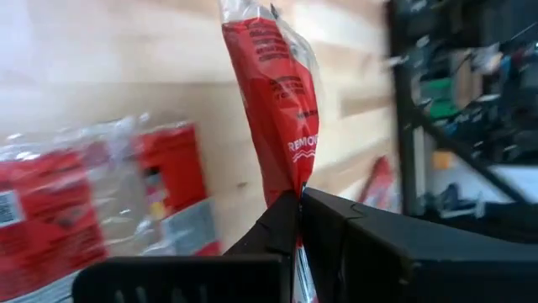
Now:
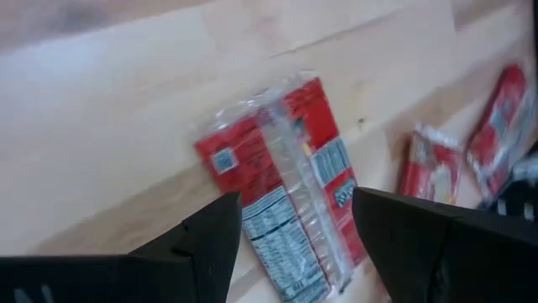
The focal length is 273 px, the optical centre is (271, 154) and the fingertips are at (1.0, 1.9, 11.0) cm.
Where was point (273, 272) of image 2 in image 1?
out of view
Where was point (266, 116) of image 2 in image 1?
[102, 155]
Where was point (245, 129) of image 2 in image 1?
[57, 167]
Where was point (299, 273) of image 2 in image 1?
out of view
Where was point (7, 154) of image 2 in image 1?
out of view
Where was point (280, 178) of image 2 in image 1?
[102, 248]
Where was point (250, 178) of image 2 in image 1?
[46, 244]
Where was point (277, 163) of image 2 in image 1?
[103, 226]
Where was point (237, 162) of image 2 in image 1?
[24, 215]
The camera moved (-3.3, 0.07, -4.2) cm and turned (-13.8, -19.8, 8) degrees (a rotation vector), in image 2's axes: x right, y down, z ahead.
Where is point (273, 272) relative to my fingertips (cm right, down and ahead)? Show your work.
Match in image 1: out of view, so can't triangulate
Estimated depth ≈ 20.8 cm
Right of the camera = (x - centre x) · depth / focal length = (273 - 271) · 20.8 / 273 = 0.2 cm
Down from the camera = (y - centre y) · depth / focal length = (272 - 154) · 20.8 / 273 = 9.0 cm
From the fingertips = (right, down, depth) - fingertips = (0.2, 9.0, 20.8) - (1.0, 1.9, 11.0) = (-0.8, 7.1, 9.8) cm
Between the fingers? no
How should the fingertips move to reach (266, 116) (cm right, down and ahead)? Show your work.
Match in image 1: (102, 155)
Lens distortion: small
Corrected for the turn = (102, 155) rotated by (13.8, 19.8, -8) degrees = (209, 107)
Disparity in x = 209 - 266 = -57 px
Pixels from centre = 209 - 271 = -62 px
Depth = (focal length · move right - pixels from centre · move ahead) / disparity = (273 · (-3.3) - (-62) · (-4.2)) / (-57) = (-900.9 - 260.4) / (-57) = -1161.3 / (-57) = 20.4 cm
Right of the camera = (x - centre x) · depth / focal length = (266 - 271) · 20.4 / 273 = -0.4 cm
Down from the camera = (y - centre y) · depth / focal length = (116 - 154) · 20.4 / 273 = -2.8 cm
From the fingertips = (right, down, depth) - fingertips = (-0.4, -2.8, 20.4) - (1.0, 1.9, 11.0) = (-1.4, -4.7, 9.4) cm
Between the fingers? no
